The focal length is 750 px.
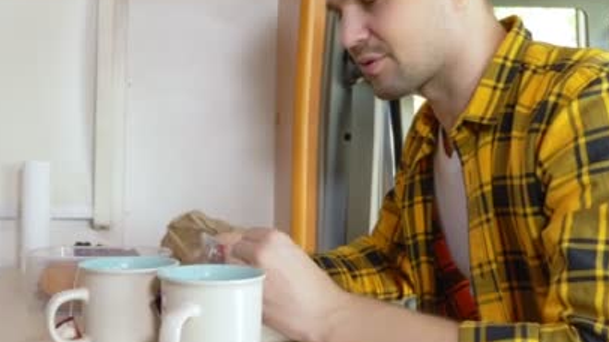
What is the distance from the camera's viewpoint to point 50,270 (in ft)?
2.93

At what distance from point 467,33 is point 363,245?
321mm

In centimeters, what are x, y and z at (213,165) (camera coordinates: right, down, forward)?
(-20, -1, 160)

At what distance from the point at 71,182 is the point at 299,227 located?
1.66 feet

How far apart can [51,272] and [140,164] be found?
0.70 meters

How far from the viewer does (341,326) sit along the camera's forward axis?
0.66 m

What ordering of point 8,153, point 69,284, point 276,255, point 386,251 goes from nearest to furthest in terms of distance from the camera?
point 276,255, point 69,284, point 386,251, point 8,153

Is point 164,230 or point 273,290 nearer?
point 273,290

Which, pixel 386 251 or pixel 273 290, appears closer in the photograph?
pixel 273 290

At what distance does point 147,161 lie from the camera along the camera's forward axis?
5.19ft

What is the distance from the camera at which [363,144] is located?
1537 mm

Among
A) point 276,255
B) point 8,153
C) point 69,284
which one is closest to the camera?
point 276,255

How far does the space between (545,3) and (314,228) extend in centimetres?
70

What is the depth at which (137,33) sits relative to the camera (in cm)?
156

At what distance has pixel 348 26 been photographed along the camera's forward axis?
2.84ft

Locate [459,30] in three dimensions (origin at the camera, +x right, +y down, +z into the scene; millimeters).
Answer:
(179, -162, 873)

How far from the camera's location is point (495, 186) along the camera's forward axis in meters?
0.78

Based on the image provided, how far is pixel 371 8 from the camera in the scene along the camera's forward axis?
85 cm

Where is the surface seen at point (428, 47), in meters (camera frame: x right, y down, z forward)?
(0.14, -0.14, 0.86)

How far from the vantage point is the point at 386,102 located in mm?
1579

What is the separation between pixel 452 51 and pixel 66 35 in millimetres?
946

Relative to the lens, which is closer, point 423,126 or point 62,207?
point 423,126

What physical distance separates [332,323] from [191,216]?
1.50 feet
